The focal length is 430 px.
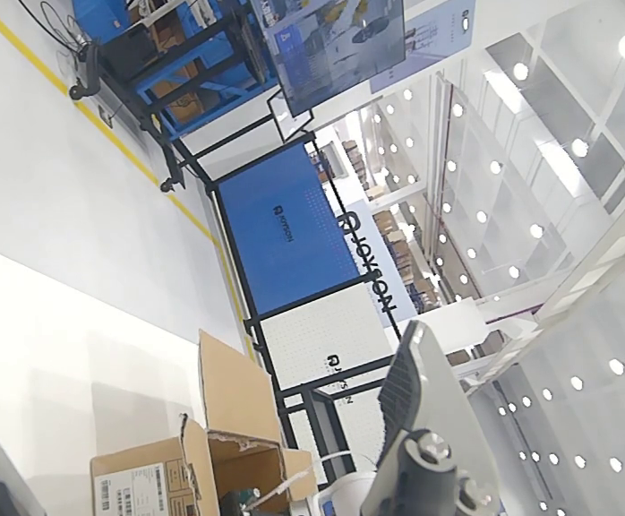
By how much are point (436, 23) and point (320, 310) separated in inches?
96.01

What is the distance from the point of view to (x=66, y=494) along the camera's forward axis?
396 millimetres

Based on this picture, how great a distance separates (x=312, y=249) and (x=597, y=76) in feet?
10.48

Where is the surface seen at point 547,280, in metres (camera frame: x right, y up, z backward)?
(2.770, -0.297, -5.889)

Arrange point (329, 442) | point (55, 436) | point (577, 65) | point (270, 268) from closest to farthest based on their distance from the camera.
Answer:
point (55, 436), point (329, 442), point (270, 268), point (577, 65)

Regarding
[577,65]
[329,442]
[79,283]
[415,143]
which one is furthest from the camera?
[415,143]

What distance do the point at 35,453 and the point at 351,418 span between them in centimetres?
323.0

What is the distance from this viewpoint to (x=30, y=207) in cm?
150.9

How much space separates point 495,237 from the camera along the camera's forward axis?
6501mm

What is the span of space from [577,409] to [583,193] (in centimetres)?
312.1

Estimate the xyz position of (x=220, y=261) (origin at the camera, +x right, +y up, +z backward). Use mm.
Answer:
(-788, -19, -3732)

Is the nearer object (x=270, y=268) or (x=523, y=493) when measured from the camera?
(x=270, y=268)

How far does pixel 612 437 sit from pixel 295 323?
492.7 centimetres

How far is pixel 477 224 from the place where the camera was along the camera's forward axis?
21.828 ft

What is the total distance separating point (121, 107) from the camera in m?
2.87

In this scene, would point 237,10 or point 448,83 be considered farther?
point 448,83

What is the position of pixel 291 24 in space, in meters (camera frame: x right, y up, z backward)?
(-0.128, 1.357, -2.677)

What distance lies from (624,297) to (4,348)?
21.093 feet

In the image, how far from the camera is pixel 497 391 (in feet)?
23.68

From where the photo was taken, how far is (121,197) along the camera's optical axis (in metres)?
2.34

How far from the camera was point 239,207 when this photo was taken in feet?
13.77

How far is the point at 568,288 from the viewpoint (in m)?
5.56

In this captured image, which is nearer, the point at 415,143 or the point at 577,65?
the point at 577,65
